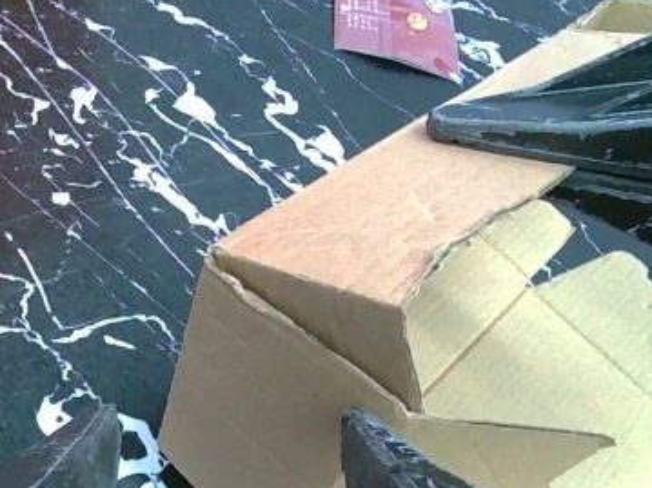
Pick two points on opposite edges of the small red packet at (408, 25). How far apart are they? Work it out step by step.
Physical size ≈ 7.1 cm
Edges: (335, 4), (457, 39)
Apparent size = √((457 − 335)² + (39 − 4)²) = 127 px
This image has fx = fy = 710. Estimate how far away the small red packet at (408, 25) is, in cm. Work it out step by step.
Distance from the camera = focal length × physical size ÷ apparent size = 710 × 7.1 ÷ 127 = 39.7 cm
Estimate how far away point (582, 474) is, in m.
0.263
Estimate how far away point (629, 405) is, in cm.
28.6
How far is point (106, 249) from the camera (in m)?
0.262
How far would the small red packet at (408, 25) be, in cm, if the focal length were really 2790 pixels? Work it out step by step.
Distance from the camera = focal length × physical size ÷ apparent size = 2790 × 7.1 ÷ 127 = 156.0 cm
